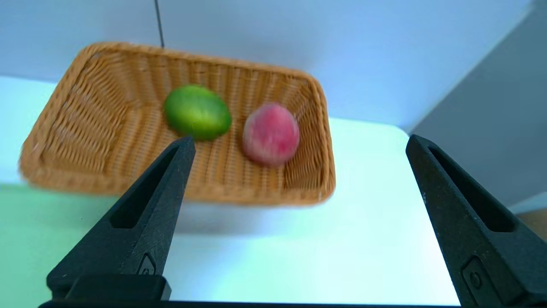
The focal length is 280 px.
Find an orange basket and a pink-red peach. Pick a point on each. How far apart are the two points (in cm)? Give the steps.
Orange basket: at (99, 136), depth: about 32.5 cm
Pink-red peach: at (270, 128), depth: about 32.0 cm
Gap across the image: about 20.2 cm
Depth gap = 32.5 - 32.0 = 0.5 cm
Straight-line distance = sqrt(gap across the image^2 + depth gap^2) = sqrt(20.2^2 + 0.5^2) = 20.2 cm
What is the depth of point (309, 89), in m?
0.369
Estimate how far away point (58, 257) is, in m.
0.274
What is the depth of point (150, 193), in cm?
8.9
